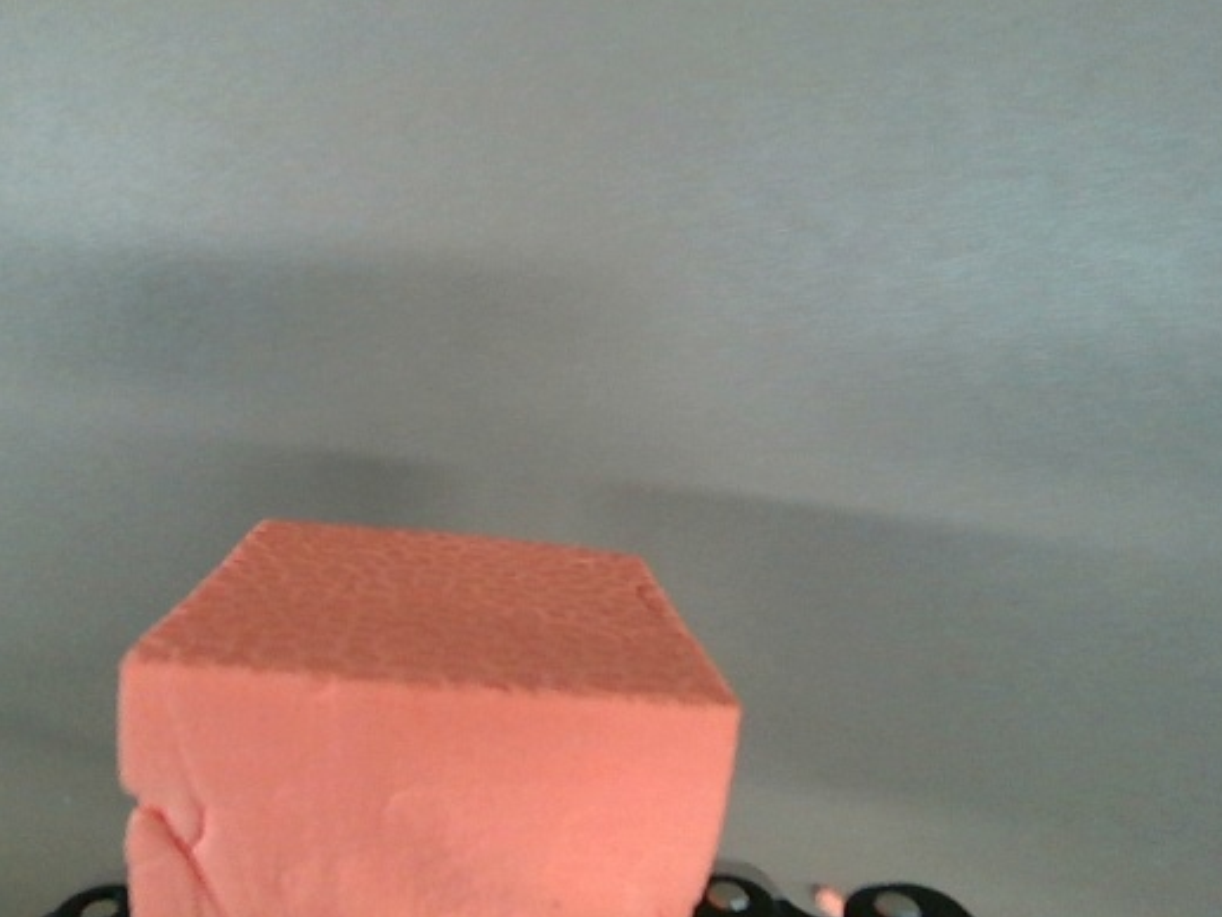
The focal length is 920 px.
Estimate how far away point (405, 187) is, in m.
0.220
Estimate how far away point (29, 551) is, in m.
0.256
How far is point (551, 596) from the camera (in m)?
0.126
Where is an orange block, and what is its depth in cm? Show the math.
Pixel: (424, 755)
Edges: (119, 748), (731, 763)
Span in the image = sqrt((731 - 119)^2 + (763 - 748)^2) = 612 px
True span: about 6.2 cm
Distance = focal length * true span / span in the image = 920 * 6.2 / 612 = 9.3 cm
